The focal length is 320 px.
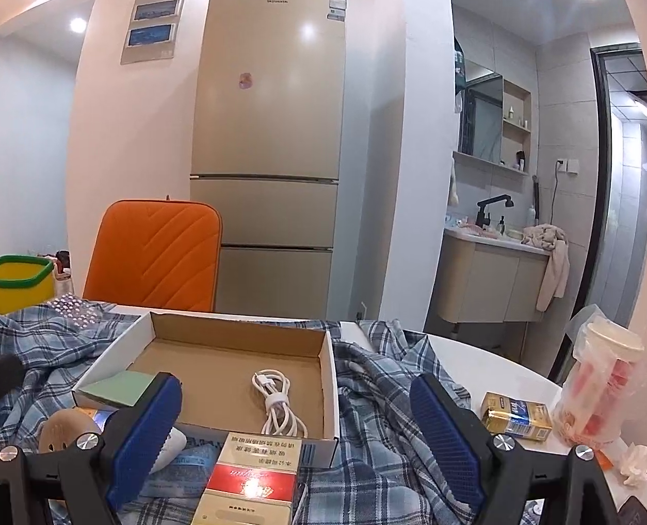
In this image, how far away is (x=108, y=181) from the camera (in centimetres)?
138.4

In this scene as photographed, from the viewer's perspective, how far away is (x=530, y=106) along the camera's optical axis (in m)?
1.585

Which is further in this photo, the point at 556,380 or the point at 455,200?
the point at 556,380

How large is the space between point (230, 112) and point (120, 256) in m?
0.653

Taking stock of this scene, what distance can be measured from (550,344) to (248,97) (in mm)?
2052

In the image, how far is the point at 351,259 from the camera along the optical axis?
1.734m

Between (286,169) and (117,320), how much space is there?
787 millimetres

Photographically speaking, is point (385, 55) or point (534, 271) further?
point (534, 271)

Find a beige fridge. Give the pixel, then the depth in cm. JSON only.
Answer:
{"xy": [268, 147], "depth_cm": 102.6}

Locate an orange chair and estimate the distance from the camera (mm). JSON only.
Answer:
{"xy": [155, 258], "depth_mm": 555}

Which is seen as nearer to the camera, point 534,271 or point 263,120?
point 263,120

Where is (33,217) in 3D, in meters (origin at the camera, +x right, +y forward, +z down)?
(-2.794, 2.104, -0.523)

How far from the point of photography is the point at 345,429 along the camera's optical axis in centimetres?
27.9

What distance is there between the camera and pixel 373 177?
1.494 meters

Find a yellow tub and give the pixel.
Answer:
(19,284)

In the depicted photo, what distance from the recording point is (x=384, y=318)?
4.394 ft

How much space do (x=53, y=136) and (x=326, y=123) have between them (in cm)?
307.9

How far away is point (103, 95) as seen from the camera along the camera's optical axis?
125.2 cm

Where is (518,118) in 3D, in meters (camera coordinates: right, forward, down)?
(1.263, 1.597, -0.939)

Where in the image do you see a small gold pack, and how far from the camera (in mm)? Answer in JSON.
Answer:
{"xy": [516, 415], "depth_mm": 269}

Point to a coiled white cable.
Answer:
(278,407)

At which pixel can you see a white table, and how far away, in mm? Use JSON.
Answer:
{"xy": [492, 363], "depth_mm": 425}

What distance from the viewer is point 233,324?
1.254 feet
